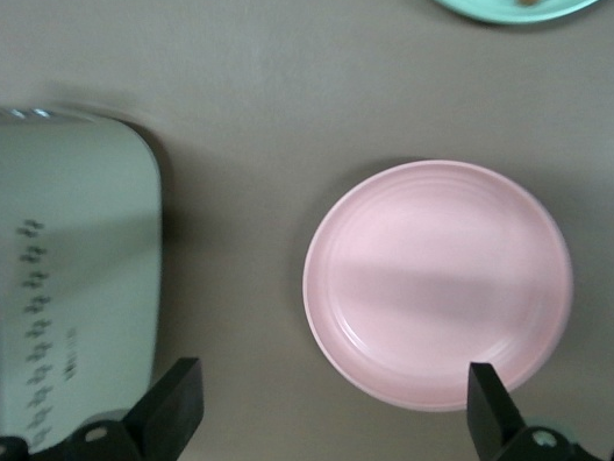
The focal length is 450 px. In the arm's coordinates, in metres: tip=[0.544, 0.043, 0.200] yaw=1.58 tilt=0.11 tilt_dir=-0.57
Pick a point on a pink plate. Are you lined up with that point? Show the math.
Pink plate: at (436, 283)
Going straight down, the gripper lands at: (365, 250)
Error right in the picture ≈ 0.057 m
Error up in the picture ≈ -0.029 m
Picture right, in the arm's axes = (cos(yaw), sin(yaw)) = (cos(1.58), sin(1.58)) = (-0.009, 1.000)
Picture up, in the arm's axes = (-sin(yaw), cos(yaw)) = (-1.000, -0.009)
Move = error right × picture right + error up × picture up = 0.057 × (-0.009, 1.000) + (-0.029) × (-1.000, -0.009) = (0.028, 0.057) m
Target = tip + move = (0.544, 0.043) + (0.028, 0.057) = (0.572, 0.100) m
Length of the move = √(0.028² + 0.057²) = 0.064 m
Lined up (within 0.02 m)? 0.064 ≥ 0.02, so no
